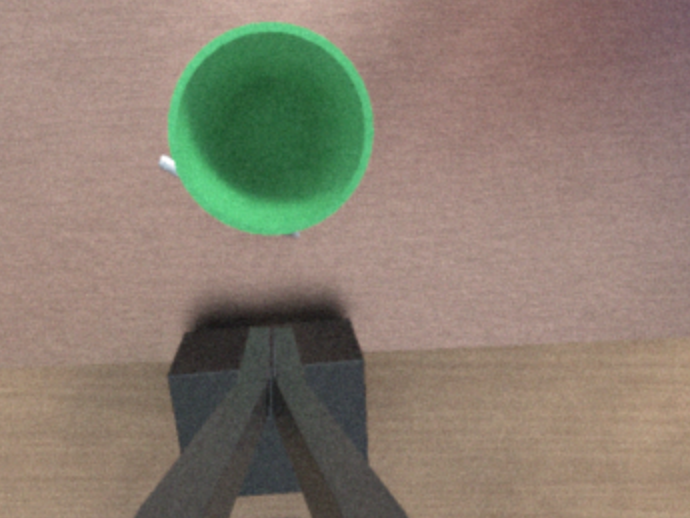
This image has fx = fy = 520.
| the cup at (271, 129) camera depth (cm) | 25.5 |
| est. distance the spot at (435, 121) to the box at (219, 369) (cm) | 16.2 |
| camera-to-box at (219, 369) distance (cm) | 24.0 |
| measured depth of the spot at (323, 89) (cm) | 22.3 |
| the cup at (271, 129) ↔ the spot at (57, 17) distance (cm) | 11.2 |
